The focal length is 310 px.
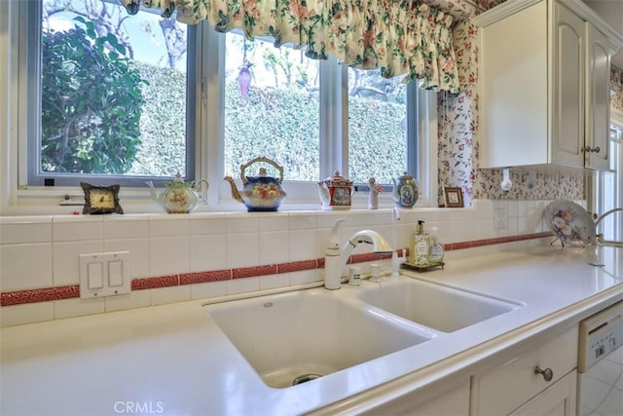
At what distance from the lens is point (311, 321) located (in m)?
1.00

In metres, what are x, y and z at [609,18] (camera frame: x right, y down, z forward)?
(2.17, -1.38, 2.25)

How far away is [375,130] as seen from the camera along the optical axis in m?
1.65

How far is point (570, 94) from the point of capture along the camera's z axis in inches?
61.1

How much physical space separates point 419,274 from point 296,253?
53 cm

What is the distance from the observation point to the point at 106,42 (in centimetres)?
104

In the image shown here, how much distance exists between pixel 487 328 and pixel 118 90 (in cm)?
130

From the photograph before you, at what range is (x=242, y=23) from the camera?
1.05m

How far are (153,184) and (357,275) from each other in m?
0.78

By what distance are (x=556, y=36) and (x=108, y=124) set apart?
1.94 m

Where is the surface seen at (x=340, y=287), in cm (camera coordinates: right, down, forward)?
(10, 28, 108)

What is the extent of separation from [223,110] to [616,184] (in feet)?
11.3

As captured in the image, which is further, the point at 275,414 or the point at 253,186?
the point at 253,186

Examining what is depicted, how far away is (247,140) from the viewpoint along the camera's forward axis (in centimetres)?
129

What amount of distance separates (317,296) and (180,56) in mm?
1009

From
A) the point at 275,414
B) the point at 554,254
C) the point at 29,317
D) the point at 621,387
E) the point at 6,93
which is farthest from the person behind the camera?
the point at 554,254

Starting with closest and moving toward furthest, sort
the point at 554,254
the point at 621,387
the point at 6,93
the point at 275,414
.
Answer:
the point at 275,414, the point at 6,93, the point at 621,387, the point at 554,254

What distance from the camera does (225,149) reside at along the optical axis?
4.06 ft

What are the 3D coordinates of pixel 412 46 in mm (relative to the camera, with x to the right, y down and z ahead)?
(487, -781, 1501)

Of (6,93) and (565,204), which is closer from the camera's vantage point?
(6,93)

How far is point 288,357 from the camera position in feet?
3.06

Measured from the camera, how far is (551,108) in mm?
1445

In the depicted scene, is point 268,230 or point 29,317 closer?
point 29,317
